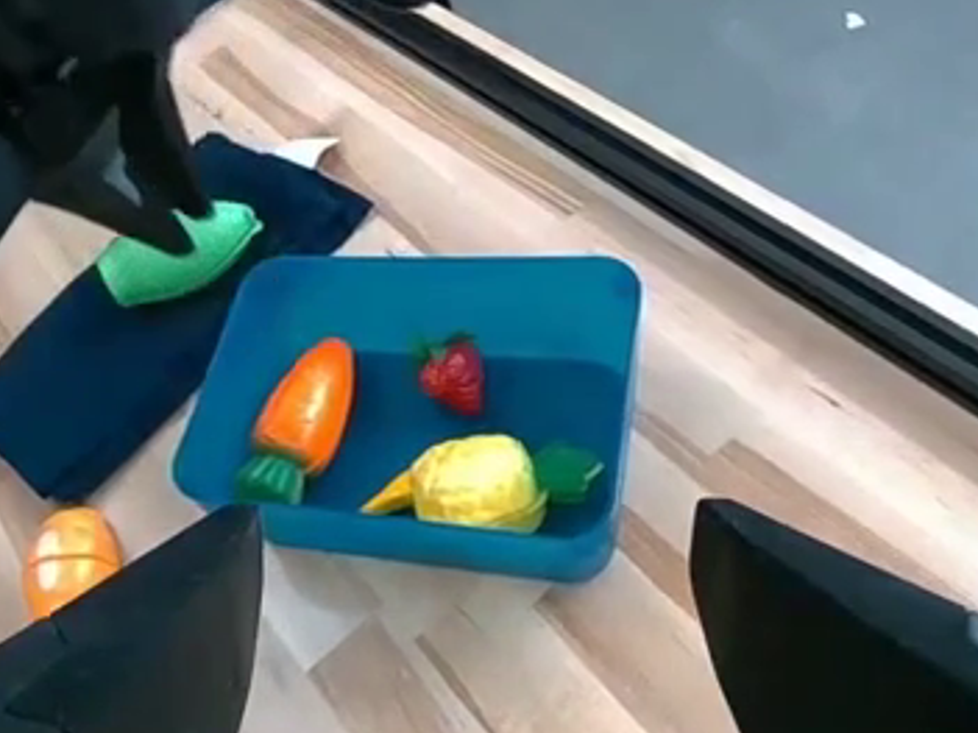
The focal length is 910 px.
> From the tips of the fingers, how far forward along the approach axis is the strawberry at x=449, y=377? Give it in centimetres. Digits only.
29.3
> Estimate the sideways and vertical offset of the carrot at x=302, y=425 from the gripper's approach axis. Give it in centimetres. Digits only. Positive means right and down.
(-5.7, 10.8)
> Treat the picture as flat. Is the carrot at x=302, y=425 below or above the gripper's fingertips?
above
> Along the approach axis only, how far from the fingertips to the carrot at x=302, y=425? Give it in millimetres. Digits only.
286
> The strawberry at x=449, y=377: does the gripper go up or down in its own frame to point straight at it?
down
